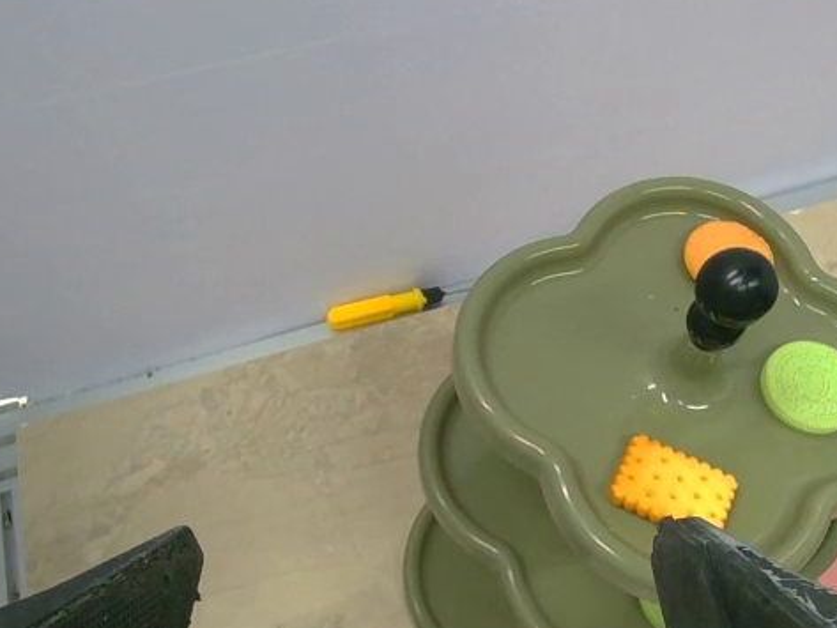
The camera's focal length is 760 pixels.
Slicing the image top to bottom at a point between the orange biscuit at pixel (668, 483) and the green round pastry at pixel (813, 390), would the orange biscuit be in the right or left half?
=> left
To drag the green round pastry away from the orange biscuit, should I pull it rightward in the picture?
=> yes
